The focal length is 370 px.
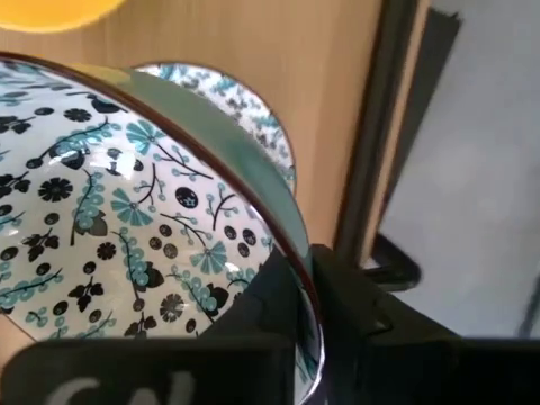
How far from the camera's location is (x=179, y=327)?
0.469 feet

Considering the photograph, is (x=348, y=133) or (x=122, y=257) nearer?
(x=122, y=257)

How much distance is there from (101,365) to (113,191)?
0.402 feet

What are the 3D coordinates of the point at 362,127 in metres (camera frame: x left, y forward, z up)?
(-0.071, 0.280, 0.058)

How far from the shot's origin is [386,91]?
27.2 cm

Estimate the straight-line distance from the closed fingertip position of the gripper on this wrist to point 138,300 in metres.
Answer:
0.075

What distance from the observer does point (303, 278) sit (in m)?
0.082

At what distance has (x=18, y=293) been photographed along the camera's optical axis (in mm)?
134

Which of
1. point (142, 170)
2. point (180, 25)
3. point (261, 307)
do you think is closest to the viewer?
point (261, 307)

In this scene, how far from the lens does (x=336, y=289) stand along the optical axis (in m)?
0.074

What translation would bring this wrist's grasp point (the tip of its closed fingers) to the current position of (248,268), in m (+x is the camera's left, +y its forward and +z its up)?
(0.015, 0.027, -0.007)

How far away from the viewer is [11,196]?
131 mm

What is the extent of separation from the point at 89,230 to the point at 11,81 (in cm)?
6.5

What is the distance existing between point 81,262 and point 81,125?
0.057 m

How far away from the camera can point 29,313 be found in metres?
0.134

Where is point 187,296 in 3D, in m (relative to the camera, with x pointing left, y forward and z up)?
(0.034, 0.145, -0.038)

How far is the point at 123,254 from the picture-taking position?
149 millimetres

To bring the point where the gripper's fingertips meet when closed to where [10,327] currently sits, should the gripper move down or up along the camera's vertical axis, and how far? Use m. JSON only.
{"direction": "down", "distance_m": 0.090}

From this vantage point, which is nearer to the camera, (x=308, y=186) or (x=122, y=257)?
(x=122, y=257)

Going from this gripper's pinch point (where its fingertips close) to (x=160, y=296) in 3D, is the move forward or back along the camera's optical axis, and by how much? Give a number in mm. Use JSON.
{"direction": "forward", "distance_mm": 38}

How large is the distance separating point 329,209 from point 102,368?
0.873 feet

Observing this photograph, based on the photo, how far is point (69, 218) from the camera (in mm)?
143

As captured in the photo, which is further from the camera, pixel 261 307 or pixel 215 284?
pixel 215 284

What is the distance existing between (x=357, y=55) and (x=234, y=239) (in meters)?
0.189

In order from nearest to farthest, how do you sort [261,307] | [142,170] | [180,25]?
[261,307], [142,170], [180,25]

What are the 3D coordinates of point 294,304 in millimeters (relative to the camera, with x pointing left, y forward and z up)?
(-4, 69, -19)
